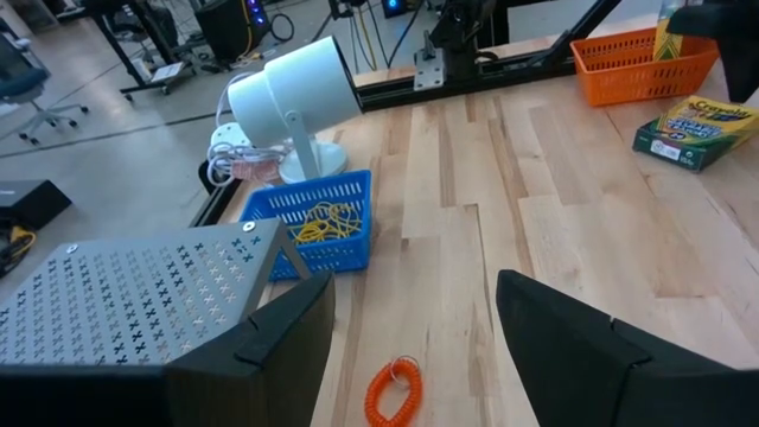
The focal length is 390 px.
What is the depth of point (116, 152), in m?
3.18
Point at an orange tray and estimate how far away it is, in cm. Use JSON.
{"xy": [620, 75], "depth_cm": 48.9}
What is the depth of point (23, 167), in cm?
341.8
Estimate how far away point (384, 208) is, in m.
0.48
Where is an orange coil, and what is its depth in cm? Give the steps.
Pixel: (404, 368)
Edge pixels: (368, 392), (421, 392)
Size in pixels = 421 − 368 = 53 px
True size ≈ 4.3 cm
Distance from the camera = focal length × true size / size in pixels = 390 × 4.3 / 53 = 31.6 cm
